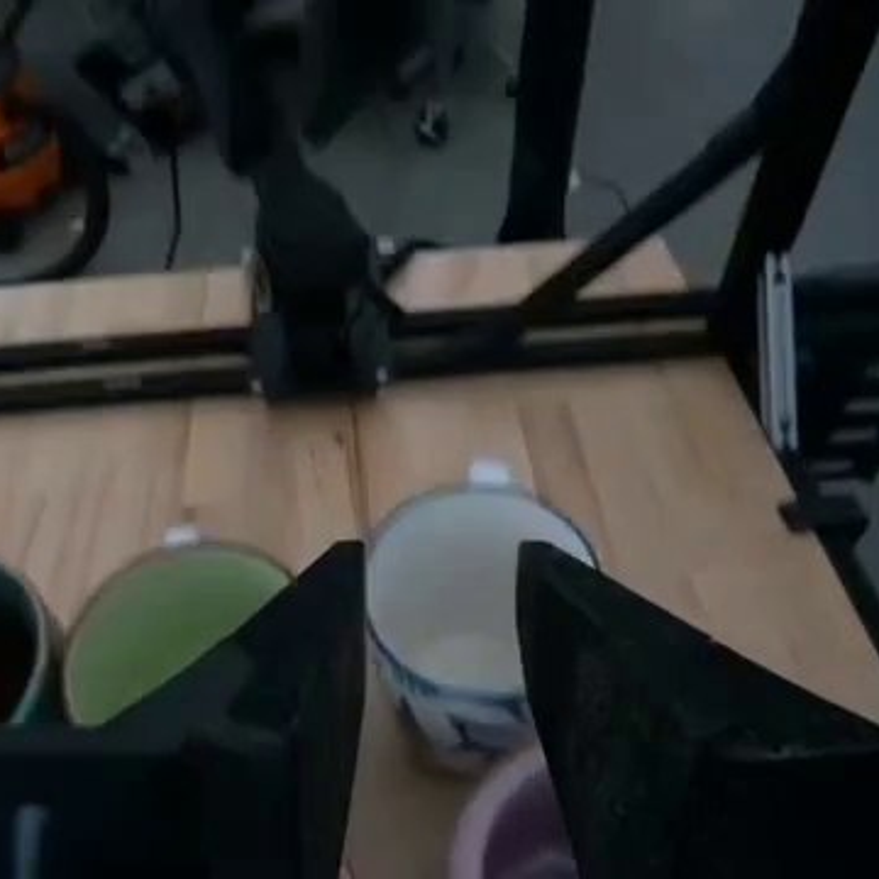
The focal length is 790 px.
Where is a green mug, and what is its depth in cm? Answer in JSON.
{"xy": [184, 596], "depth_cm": 29.6}
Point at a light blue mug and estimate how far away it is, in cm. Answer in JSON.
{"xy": [450, 538], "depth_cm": 29.8}
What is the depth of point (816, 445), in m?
0.766
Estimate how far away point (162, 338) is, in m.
0.747
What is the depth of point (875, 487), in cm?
166.2
